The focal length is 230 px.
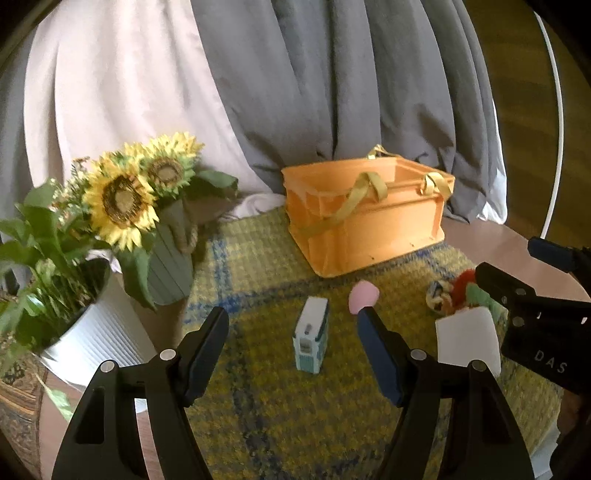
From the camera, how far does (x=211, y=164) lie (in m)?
0.42

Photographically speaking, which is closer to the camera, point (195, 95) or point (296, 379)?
point (296, 379)

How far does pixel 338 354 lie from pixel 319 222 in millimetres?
172

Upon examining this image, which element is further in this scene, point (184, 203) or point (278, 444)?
point (184, 203)

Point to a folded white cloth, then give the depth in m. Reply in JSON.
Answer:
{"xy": [467, 339], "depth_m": 0.174}

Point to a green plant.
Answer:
(46, 237)

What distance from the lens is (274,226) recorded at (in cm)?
48.7

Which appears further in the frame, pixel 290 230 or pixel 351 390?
pixel 290 230

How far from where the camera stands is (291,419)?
177 millimetres

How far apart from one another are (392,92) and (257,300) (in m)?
0.55

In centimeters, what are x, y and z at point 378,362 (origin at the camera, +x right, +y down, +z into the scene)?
(3.5, 4.5, 7.9)

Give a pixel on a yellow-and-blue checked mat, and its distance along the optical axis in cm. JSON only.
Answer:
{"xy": [265, 398], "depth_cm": 19.9}

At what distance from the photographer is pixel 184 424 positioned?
0.04 meters

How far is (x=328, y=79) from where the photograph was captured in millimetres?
381

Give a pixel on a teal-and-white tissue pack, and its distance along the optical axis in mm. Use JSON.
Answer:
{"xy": [311, 338], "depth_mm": 187}

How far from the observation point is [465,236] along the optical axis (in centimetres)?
41.7

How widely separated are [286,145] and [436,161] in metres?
0.42

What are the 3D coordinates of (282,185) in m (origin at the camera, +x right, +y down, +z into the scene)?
(-0.024, -0.162, 0.548)

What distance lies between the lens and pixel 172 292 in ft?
1.10

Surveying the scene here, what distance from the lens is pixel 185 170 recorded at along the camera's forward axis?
23.9 cm

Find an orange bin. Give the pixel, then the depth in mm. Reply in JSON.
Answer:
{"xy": [369, 218], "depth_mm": 322}

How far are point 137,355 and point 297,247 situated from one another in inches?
13.14
